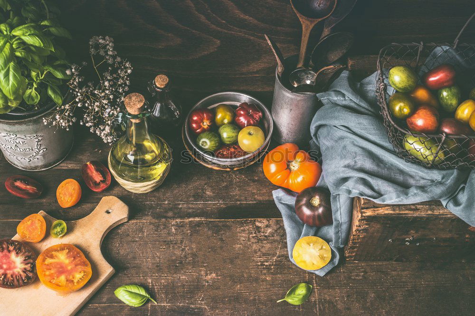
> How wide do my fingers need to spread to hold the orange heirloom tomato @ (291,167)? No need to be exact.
About 10 cm.
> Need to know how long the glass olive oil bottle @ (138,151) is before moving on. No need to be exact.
Roughly 16 cm at its longest.
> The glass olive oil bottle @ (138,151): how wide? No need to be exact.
Somewhere near 10 cm.
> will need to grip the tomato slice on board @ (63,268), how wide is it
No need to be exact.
Around 9 cm across.
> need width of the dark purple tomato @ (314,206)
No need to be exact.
I'd estimate 7 cm.
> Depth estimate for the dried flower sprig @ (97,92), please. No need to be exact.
77 cm or so.
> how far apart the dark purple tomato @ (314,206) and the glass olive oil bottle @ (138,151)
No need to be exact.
About 29 cm apart.
